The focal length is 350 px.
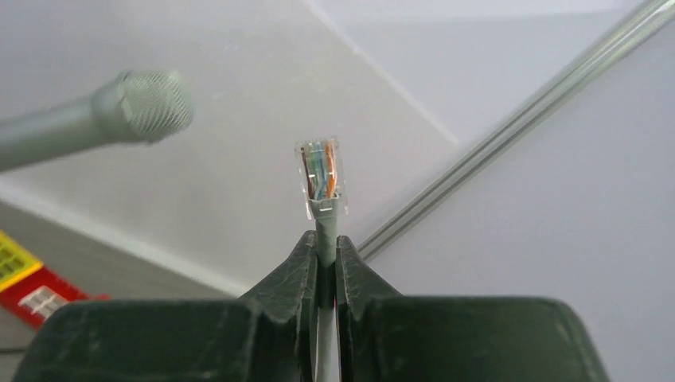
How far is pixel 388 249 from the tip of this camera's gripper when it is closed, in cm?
59.1

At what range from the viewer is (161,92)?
216 millimetres

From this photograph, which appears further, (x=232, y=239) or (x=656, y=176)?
(x=232, y=239)

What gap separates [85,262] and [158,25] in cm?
43.7

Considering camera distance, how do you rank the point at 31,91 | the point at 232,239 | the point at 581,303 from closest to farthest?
the point at 31,91
the point at 581,303
the point at 232,239

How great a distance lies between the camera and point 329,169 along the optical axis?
0.298 feet

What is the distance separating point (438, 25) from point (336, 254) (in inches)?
20.44

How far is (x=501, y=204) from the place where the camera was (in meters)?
0.621

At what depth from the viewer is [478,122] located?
617 millimetres

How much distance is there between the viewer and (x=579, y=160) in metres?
0.567

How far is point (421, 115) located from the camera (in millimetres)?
602

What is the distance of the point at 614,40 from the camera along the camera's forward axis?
525 millimetres

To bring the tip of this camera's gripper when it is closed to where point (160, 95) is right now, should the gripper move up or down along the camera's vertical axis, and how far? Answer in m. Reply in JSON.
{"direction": "up", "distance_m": 0.081}

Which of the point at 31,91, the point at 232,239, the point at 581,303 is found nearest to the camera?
the point at 31,91

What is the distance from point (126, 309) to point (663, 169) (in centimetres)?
71.6

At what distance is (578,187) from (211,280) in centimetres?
74.2

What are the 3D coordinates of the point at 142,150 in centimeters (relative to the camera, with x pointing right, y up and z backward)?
(-32.8, 7.8, -59.0)

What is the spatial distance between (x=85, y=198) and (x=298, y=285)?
28.09 inches

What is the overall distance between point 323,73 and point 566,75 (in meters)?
0.398

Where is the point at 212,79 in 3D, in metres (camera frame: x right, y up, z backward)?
(-0.187, 0.181, -0.534)

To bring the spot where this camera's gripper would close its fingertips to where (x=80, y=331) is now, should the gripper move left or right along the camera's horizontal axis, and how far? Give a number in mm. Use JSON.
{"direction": "left", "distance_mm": 21}

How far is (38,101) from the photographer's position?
1.727ft

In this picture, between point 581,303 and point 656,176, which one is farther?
point 581,303

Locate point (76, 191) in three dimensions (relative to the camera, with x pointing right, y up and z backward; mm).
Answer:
(-470, 7, -625)

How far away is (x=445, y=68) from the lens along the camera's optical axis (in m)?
0.557

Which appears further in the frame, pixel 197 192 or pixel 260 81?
pixel 197 192

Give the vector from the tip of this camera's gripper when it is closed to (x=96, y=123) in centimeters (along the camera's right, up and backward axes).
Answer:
(-14.8, 6.4, -6.9)
